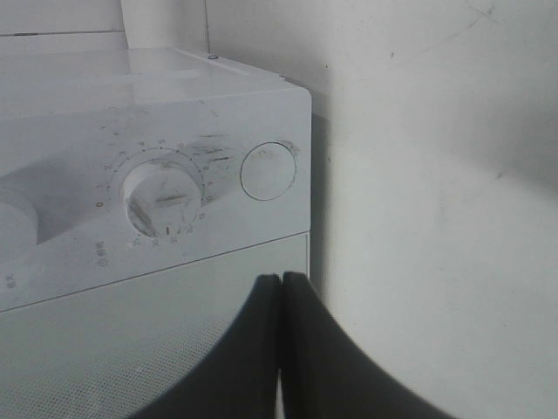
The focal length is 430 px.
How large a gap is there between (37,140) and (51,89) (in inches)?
2.44

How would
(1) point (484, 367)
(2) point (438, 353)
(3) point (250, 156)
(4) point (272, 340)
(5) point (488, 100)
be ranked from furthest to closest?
(3) point (250, 156)
(2) point (438, 353)
(1) point (484, 367)
(5) point (488, 100)
(4) point (272, 340)

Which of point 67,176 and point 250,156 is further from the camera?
point 250,156

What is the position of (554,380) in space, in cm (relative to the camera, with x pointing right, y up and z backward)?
(10.0, -6.8, -15.8)

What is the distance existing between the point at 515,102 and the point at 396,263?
0.107 metres

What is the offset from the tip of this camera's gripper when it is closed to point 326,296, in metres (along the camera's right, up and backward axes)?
(0.035, -0.044, -0.196)

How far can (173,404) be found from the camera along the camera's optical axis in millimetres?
62

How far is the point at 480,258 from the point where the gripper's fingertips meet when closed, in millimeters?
102

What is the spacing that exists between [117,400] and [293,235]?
0.145 meters

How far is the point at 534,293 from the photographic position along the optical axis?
0.160 m

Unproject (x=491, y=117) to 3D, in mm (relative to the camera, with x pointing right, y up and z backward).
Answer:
(79, 28, -164)

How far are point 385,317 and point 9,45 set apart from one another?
90.6 centimetres

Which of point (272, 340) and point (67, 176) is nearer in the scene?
point (272, 340)

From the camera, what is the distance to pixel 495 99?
16.1cm

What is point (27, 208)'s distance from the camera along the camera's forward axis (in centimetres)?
19.5

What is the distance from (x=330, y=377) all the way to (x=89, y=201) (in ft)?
0.584

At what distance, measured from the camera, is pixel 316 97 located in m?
0.278

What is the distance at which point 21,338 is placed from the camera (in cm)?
22.5

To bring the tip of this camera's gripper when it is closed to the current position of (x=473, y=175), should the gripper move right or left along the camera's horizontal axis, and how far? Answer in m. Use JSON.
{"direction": "right", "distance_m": 0.078}

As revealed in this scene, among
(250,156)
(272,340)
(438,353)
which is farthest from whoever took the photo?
(250,156)

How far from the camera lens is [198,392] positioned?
66 mm

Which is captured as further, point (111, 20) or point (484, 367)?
point (111, 20)

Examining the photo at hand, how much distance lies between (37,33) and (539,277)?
97.1 cm

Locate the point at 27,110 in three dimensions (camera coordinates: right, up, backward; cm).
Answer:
(-11.4, 3.7, -19.9)

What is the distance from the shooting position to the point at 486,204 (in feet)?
0.568

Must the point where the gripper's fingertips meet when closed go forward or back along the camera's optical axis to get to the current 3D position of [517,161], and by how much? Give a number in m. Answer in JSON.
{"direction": "forward", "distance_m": 0.037}

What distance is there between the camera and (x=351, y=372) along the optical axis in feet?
0.236
